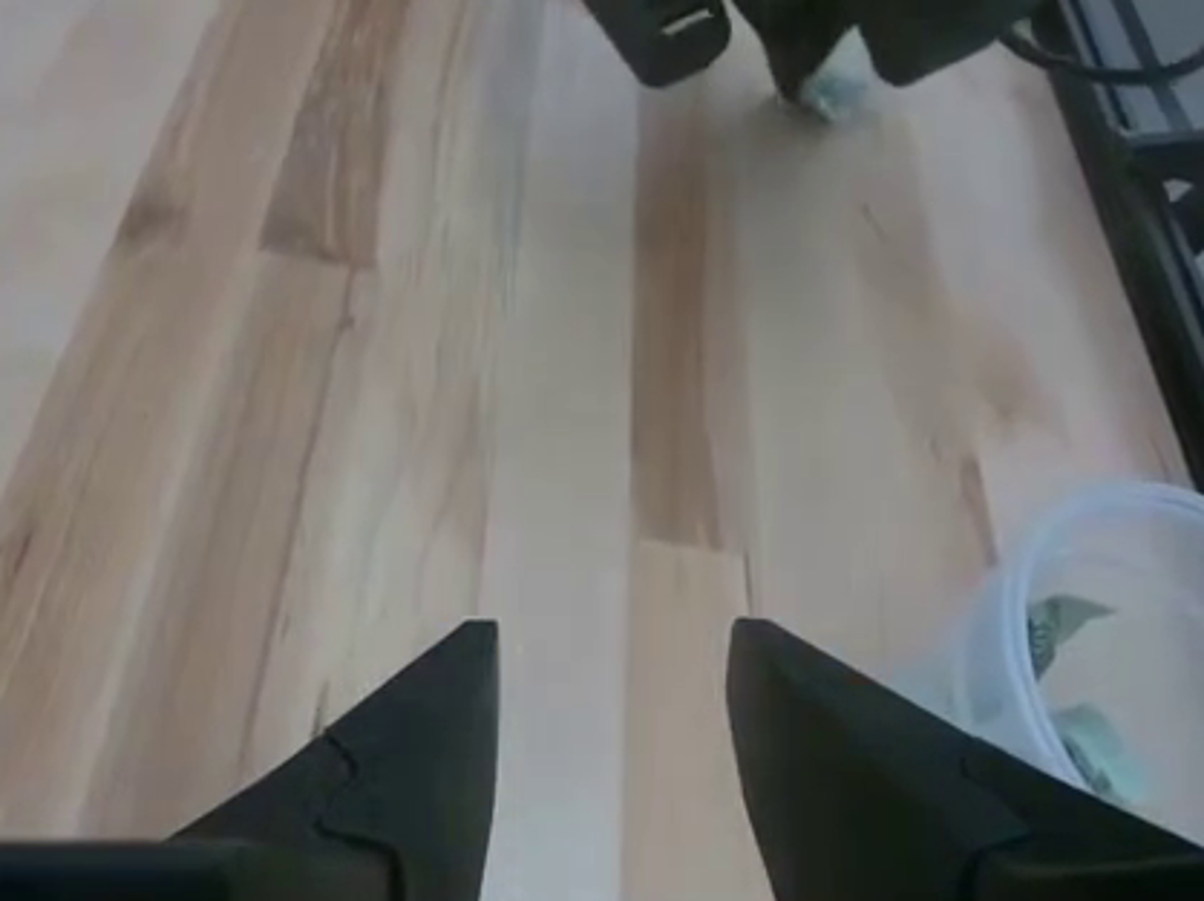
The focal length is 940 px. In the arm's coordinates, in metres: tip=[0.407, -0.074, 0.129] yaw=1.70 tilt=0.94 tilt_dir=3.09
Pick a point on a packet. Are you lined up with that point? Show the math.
Packet: pixel (830, 93)
Spot straight below the gripper: (424, 867)
Error right in the image ≈ 0.162 m
Error up in the image ≈ 0.337 m
Image right, in the arm's axes = (cos(yaw), sin(yaw)) = (cos(1.70), sin(1.70)) = (-0.129, 0.992)
Image up, in the arm's axes = (-sin(yaw), cos(yaw)) = (-0.992, -0.129)
Move = error right × image right + error up × image up = 0.162 × (-0.129, 0.992) + 0.337 × (-0.992, -0.129) = (-0.355, 0.117) m
Goal = tip + move = (0.407, -0.074) + (-0.355, 0.117) = (0.052, 0.043) m
Length of the move = √((-0.355)² + 0.117²) = 0.374 m
Lined up (within 0.02 m)? 0.374 ≥ 0.02, so no
